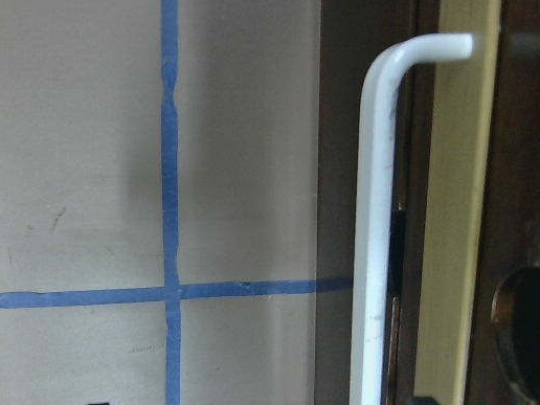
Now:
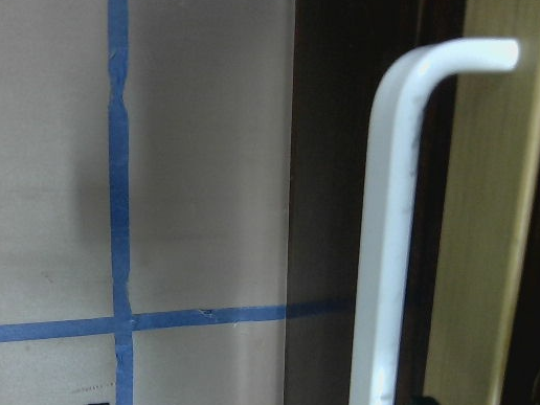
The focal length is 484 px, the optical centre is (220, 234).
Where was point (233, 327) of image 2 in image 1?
[268, 298]
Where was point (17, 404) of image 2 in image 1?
[83, 360]
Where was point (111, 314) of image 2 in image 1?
[162, 284]
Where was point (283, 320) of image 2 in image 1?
[313, 294]
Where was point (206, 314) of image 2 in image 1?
[244, 286]
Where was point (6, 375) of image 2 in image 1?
[75, 334]
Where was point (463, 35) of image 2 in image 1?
[439, 32]
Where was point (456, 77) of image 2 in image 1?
[430, 66]
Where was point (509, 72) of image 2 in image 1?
[466, 60]
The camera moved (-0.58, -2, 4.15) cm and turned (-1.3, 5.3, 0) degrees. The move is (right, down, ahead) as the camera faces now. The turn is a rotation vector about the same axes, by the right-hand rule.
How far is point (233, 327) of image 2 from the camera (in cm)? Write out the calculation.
In image 1: (268, 298)
Lens distortion: small
Without the rotation = (268, 298) rotated by (1.3, -5.3, 0) degrees = (223, 287)
Disparity in y = 287 - 327 = -40 px
Pixels from centre = 287 - 234 = 53 px
Depth = (focal length * move down - pixels from centre * move ahead) / disparity = (484 * (-2) - 53 * 4.15) / (-40) = (-968 - 219.95) / (-40) = -1187.95 / (-40) = 29.7 cm
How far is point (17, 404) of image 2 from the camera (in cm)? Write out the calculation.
In image 1: (83, 360)
Lens distortion: small
Without the rotation = (83, 360) rotated by (1.3, -5.3, 0) degrees = (34, 352)
Disparity in y = 352 - 404 = -52 px
Pixels from centre = 352 - 234 = 118 px
Depth = (focal length * move down - pixels from centre * move ahead) / disparity = (484 * (-2) - 118 * 4.15) / (-52) = (-968 - 489.7) / (-52) = -1457.7 / (-52) = 28.0 cm
